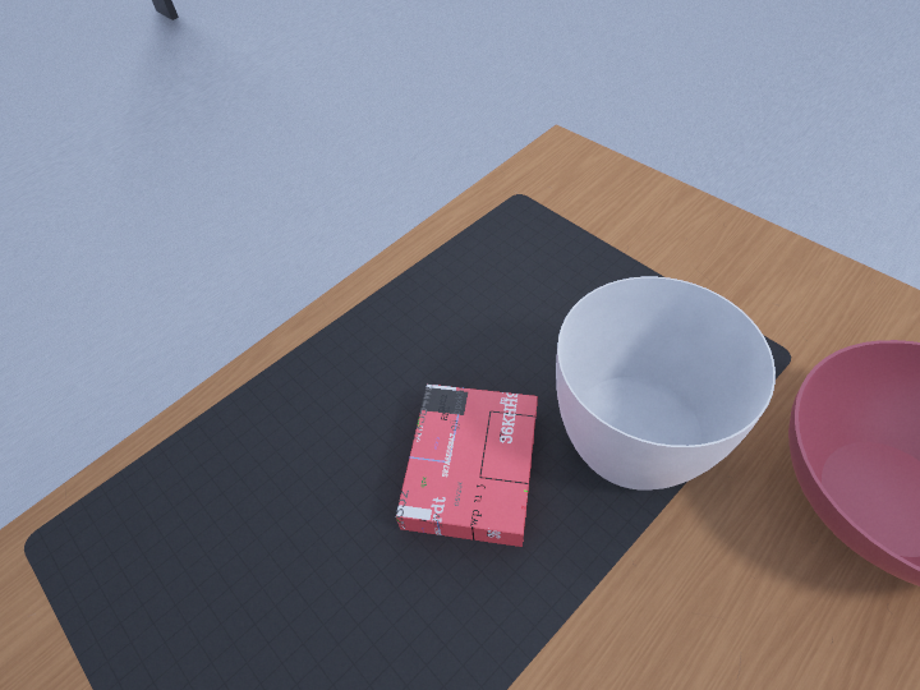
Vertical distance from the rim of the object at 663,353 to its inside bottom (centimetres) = 12
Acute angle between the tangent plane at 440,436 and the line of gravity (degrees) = 90
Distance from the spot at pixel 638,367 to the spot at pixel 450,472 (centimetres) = 21
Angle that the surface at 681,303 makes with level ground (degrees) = 87
